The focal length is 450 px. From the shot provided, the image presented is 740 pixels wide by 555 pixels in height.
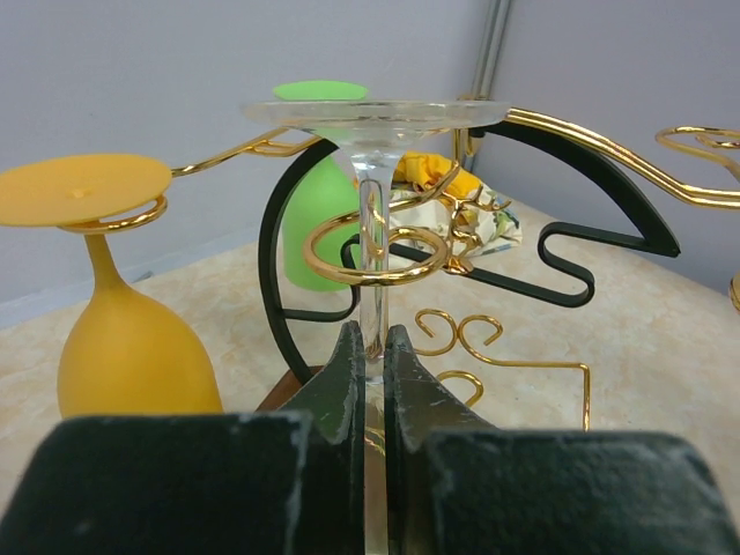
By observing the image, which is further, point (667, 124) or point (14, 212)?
point (667, 124)

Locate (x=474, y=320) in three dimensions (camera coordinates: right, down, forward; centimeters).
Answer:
(11.7, 5.0, 53.6)

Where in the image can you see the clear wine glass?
(376, 113)

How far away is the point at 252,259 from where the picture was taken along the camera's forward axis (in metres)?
0.595

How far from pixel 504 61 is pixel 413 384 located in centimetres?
85.3

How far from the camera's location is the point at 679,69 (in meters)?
0.630

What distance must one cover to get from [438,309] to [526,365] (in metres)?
0.122

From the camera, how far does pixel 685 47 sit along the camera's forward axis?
0.618 m

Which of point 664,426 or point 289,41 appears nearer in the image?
point 664,426

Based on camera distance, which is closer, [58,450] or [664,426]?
[58,450]

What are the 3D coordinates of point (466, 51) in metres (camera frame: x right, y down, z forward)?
(0.160, -0.400, 0.793)

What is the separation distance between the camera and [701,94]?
622mm

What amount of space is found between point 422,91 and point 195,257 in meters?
0.462

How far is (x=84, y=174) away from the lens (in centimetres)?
20.3

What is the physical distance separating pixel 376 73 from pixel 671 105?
0.434m

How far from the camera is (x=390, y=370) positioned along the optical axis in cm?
10.4

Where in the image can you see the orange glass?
[127,335]

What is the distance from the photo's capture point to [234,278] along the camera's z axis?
0.560m

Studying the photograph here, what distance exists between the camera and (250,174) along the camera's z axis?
0.613m
